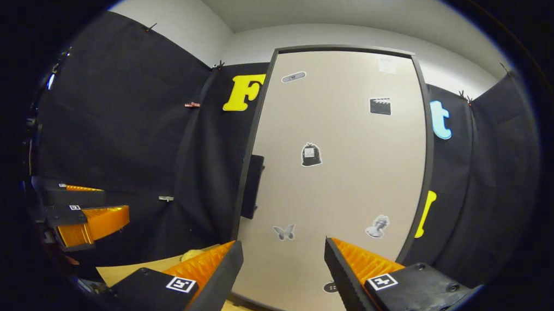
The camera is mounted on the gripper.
Judging from the image, how far is the spot at (257, 193) from the cabinet door near (333, 181) in mm?

around 153 millimeters

Estimate the real-world distance between the spot at (297, 201) and the spot at (180, 159). Give it in mm.

around 1061 millimeters

How much is the distance from the spot at (331, 187) to the spot at (319, 217) in mm?

around 68 millimeters

which one closer to camera, the spot at (175, 276) or the cabinet door near (333, 181)?

the spot at (175, 276)

Which of these two is further from the camera: the spot at (302, 104), the spot at (319, 217)?

the spot at (302, 104)

